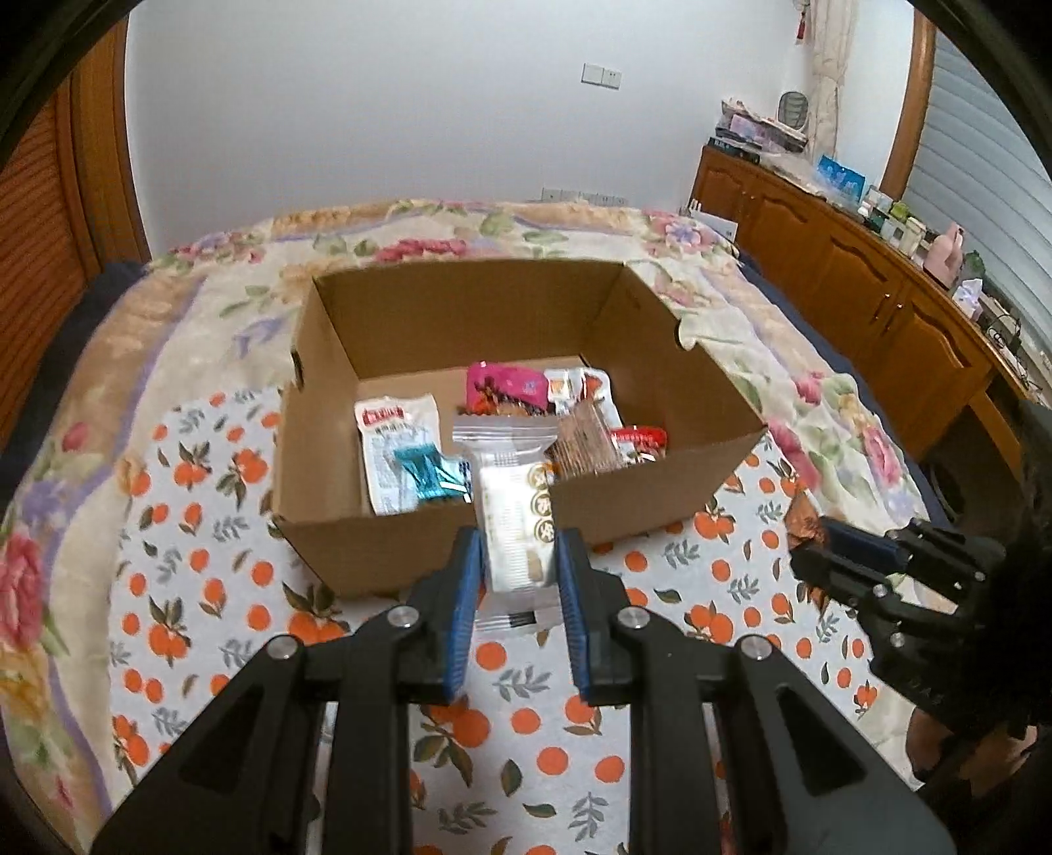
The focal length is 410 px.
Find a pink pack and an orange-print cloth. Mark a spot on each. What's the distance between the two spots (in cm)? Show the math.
Pink pack: at (498, 390), depth ≈ 36.4 cm
Orange-print cloth: at (517, 770), depth ≈ 19.4 cm
Offset across the image ≈ 25.6 cm
Depth offset = 36.4 − 19.4 = 17.0 cm
Total distance = √(offset across the image² + depth offset²) = √(25.6² + 17.0²) = 30.7 cm
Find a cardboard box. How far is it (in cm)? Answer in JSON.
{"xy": [403, 331], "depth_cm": 37.1}
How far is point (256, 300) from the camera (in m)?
0.525
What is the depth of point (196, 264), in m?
0.551
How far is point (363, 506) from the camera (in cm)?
29.8
